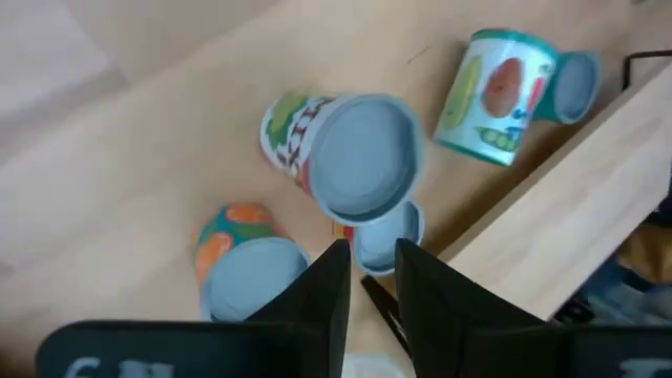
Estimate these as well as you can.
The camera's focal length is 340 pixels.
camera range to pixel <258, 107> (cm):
21
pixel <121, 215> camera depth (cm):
19
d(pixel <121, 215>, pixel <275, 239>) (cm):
9
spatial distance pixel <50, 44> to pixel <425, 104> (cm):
24
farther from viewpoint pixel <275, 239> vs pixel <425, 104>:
pixel <425, 104>
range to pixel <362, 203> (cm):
18
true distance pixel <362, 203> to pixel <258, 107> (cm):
9
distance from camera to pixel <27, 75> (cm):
16
